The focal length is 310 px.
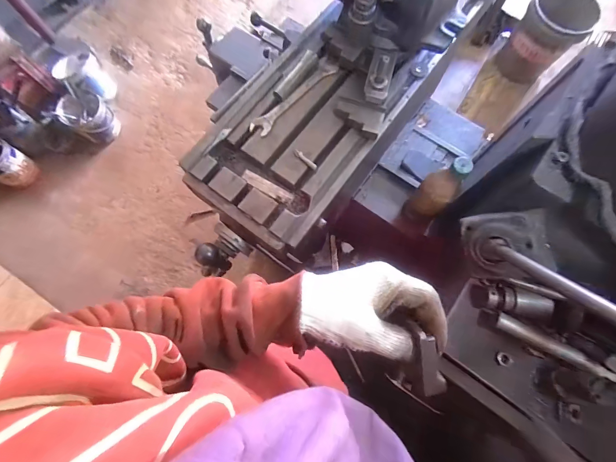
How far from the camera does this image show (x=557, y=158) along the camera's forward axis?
0.369m

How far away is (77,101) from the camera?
1329 mm

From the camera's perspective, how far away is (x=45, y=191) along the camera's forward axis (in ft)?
4.536

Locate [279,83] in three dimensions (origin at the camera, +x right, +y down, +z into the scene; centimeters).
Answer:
(-5.0, -26.3, 54.5)

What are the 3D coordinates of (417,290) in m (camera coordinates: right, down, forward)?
(0.100, 0.055, 0.279)

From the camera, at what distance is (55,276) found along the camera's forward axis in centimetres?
135.5

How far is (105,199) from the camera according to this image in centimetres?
140.4

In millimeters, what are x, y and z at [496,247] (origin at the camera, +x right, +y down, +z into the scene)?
(242, 21, 392)

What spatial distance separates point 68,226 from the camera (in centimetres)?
137.2

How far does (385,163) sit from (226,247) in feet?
1.303

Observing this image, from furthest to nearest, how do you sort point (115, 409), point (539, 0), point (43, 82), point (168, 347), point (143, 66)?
point (143, 66) > point (43, 82) > point (539, 0) > point (168, 347) > point (115, 409)

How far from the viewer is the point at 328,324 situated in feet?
0.883

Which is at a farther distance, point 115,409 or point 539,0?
point 539,0

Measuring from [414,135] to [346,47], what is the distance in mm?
274

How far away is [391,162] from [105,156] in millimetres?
1373

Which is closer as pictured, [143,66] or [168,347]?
[168,347]

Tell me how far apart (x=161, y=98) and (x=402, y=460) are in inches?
67.80

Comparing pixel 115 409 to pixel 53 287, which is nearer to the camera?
pixel 115 409

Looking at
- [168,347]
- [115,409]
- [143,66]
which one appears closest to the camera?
[115,409]

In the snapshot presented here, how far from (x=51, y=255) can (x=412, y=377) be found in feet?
5.254

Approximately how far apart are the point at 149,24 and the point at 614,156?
2.017 m

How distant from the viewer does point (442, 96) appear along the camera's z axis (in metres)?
1.444

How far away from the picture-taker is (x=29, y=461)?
0.109 m
